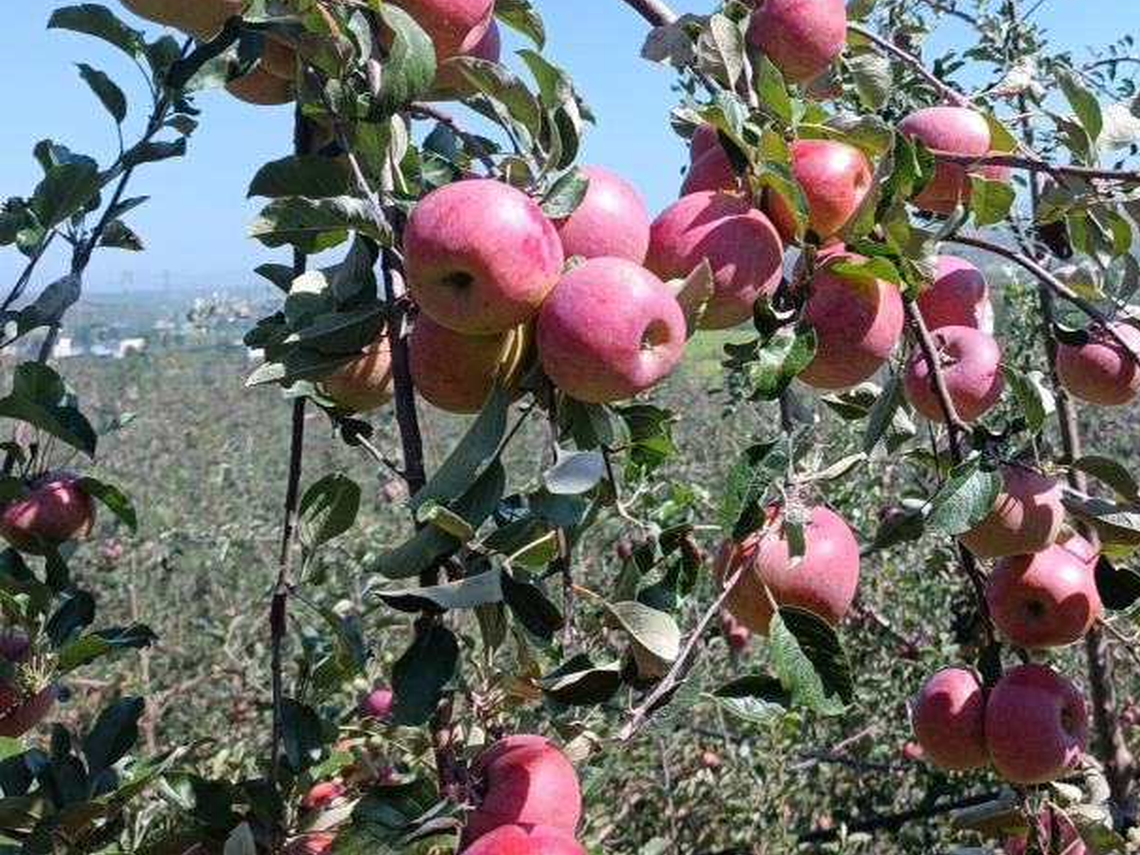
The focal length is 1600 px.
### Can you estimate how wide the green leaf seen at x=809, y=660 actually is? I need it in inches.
1.4 in

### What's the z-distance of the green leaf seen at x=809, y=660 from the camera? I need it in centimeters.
I'd estimate 77.7 cm.

